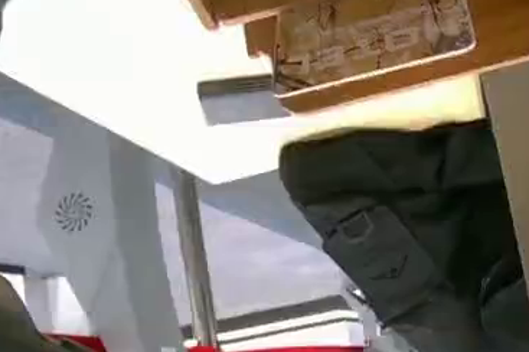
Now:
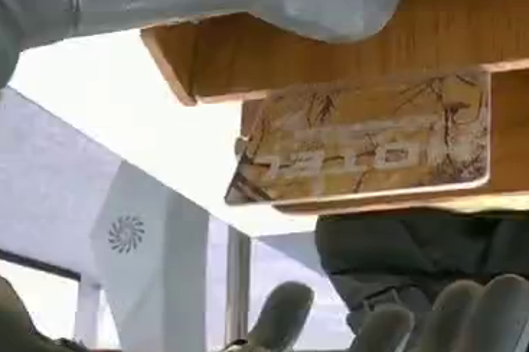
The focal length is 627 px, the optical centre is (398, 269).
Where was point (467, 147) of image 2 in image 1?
[454, 26]
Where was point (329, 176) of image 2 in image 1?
[353, 62]
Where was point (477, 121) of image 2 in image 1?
[457, 5]
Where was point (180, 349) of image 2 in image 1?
[151, 326]
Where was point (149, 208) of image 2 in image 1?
[93, 183]
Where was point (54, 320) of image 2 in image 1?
hidden
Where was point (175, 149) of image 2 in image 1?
[138, 104]
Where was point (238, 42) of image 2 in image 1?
out of view
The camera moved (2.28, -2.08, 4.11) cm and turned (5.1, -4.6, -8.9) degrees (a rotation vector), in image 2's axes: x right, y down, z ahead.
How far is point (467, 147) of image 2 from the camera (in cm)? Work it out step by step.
Match in image 1: (454, 26)
Lens distortion: small
With the camera's turn undone = (454, 26) rotated by (-5.1, 4.6, 8.9) degrees = (535, 101)
Disparity in x = 535 - 467 = 68 px
Pixels from centre = 535 - 398 = 137 px
Depth = (focal length · move right - pixels from centre · move ahead) / disparity = (627 · 2.28 - 137 · 4.11) / 68 = (1429.56 - 563.07) / 68 = 866.49 / 68 = 12.7 cm
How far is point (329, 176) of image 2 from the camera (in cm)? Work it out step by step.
Match in image 1: (353, 62)
Lens distortion: small
With the camera's turn undone = (353, 62) rotated by (-5.1, 4.6, 8.9) degrees = (431, 122)
Disparity in x = 431 - 329 = 102 px
Pixels from centre = 431 - 398 = 33 px
Depth = (focal length · move right - pixels from centre · move ahead) / disparity = (627 · 2.28 - 33 · 4.11) / 102 = (1429.56 - 135.63) / 102 = 1293.93 / 102 = 12.7 cm
